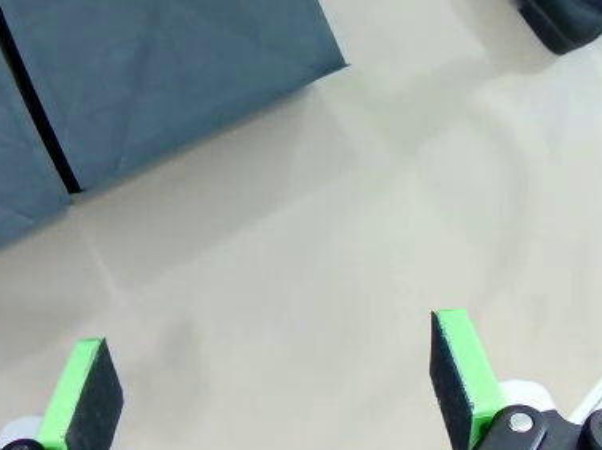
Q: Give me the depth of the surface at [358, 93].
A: Somewhere near 48.8 centimeters.
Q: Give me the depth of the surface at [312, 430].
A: Somewhere near 41.7 centimeters.
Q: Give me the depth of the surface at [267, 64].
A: Somewhere near 38.8 centimeters.
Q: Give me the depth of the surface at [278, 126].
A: Somewhere near 45.4 centimeters.
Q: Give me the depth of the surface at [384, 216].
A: Somewhere near 47.4 centimeters.
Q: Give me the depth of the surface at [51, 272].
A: Somewhere near 37.1 centimeters.
